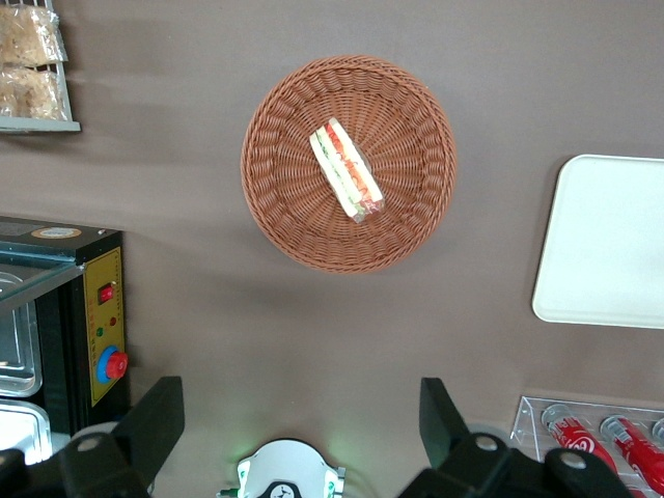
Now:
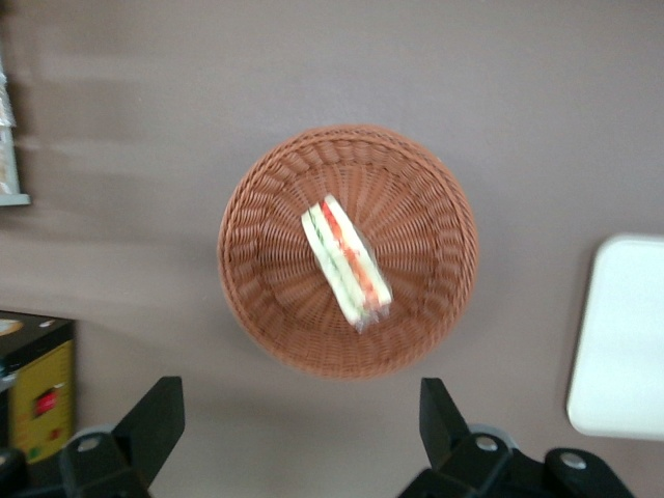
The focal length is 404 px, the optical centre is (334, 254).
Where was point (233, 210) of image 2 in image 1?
[253, 131]
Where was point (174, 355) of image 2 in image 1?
[205, 260]
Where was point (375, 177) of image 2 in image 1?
[371, 103]
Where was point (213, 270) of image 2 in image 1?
[235, 186]
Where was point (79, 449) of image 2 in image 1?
on the gripper
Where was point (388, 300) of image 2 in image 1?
[380, 200]
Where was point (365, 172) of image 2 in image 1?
[363, 98]
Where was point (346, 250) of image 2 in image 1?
[346, 161]
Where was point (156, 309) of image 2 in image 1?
[189, 221]
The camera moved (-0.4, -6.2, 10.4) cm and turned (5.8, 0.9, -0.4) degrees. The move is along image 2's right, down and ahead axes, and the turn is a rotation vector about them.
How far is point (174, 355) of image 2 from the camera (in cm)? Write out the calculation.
In image 1: (205, 260)
Lens distortion: small
Without the rotation = (205, 260) rotated by (-5.8, -0.9, 0.4) degrees = (197, 300)
Disparity in y = 300 - 355 = -55 px
Pixels from centre = 300 - 254 = 46 px
Depth = (focal length * move down - pixels from centre * move ahead) / disparity = (404 * (-6.2) - 46 * 10.4) / (-55) = (-2504.8 - 478.4) / (-55) = -2983.2 / (-55) = 54.2 cm
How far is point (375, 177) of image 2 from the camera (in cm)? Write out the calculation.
In image 1: (371, 103)
Lens distortion: small
Without the rotation = (371, 103) rotated by (-5.8, -0.9, 0.4) degrees = (364, 148)
Disparity in y = 148 - 177 = -29 px
Pixels from centre = 148 - 254 = -106 px
Depth = (focal length * move down - pixels from centre * move ahead) / disparity = (404 * (-6.2) - (-106) * 10.4) / (-29) = (-2504.8 - (-1102.4)) / (-29) = -1402.4 / (-29) = 48.4 cm
